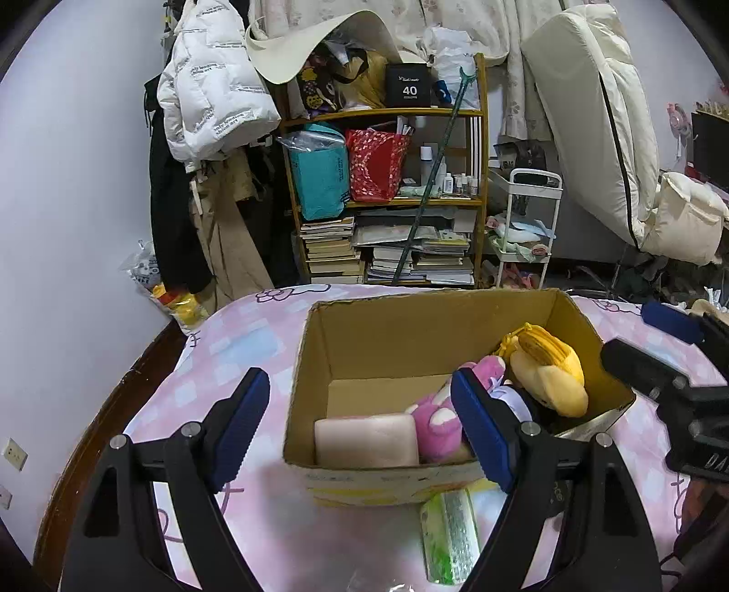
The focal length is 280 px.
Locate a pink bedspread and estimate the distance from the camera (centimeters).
(219, 346), 38 centimetres
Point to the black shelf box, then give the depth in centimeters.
(408, 87), 71 centimetres
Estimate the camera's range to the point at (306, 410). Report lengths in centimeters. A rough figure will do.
18 centimetres.
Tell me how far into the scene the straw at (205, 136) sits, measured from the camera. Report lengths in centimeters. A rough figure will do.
This photo doesn't show any straw.
